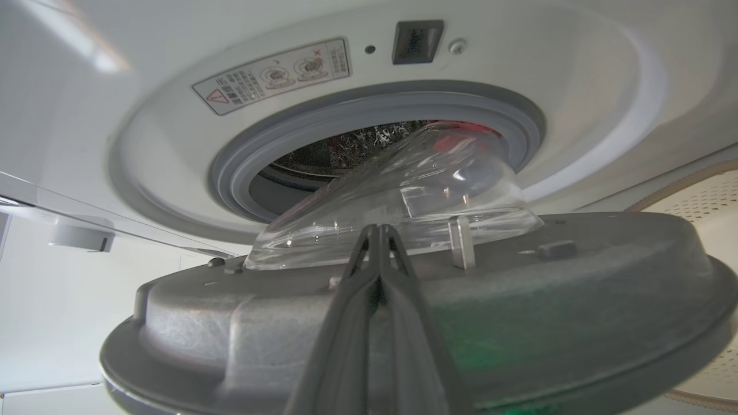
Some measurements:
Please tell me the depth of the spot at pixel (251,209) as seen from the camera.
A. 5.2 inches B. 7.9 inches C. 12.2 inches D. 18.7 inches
C
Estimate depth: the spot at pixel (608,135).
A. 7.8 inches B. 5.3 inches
A
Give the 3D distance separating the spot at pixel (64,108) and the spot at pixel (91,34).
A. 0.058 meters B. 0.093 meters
A
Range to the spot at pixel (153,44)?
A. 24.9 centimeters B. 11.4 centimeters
B
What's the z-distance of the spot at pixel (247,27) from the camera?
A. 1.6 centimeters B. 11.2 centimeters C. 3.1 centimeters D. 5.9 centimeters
B
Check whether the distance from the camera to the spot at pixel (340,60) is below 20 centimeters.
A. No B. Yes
B
